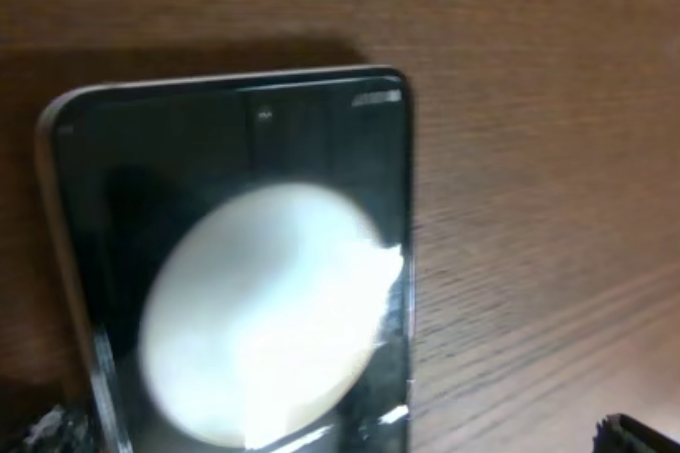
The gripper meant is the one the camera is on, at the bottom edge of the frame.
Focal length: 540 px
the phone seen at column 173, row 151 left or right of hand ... left
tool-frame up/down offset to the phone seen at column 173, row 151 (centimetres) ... up: 4.8
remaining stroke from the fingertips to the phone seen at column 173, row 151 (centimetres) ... 1.4
